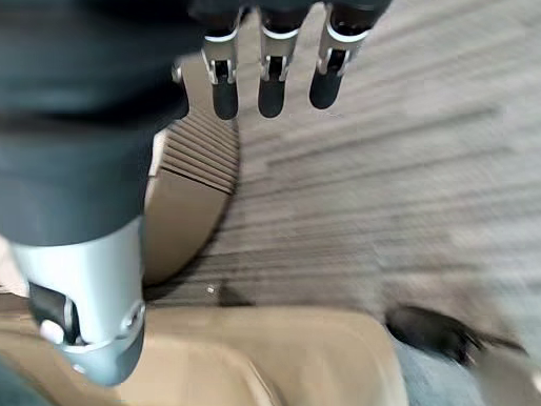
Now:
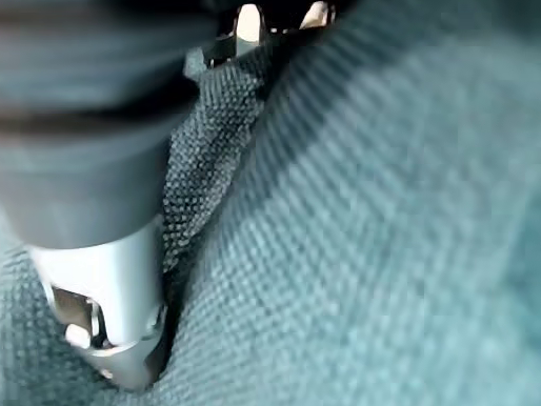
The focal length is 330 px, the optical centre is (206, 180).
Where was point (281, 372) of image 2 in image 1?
out of view
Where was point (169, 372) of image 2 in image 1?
out of view
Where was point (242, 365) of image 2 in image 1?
out of view
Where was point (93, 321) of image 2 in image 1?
moved
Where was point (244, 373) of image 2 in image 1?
out of view
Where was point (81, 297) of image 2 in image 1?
moved
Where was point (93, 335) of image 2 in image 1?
moved
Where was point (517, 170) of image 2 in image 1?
out of view
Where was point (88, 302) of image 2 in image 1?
moved
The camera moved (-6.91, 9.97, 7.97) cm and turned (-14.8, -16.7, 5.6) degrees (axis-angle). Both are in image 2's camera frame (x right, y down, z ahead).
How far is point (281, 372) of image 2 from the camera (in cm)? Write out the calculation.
Match in image 1: out of view, so can't triangulate
Estimated depth ≈ 6.1 cm
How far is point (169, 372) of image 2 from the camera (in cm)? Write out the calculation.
Match in image 1: out of view, so can't triangulate
Estimated depth ≈ 7.7 cm
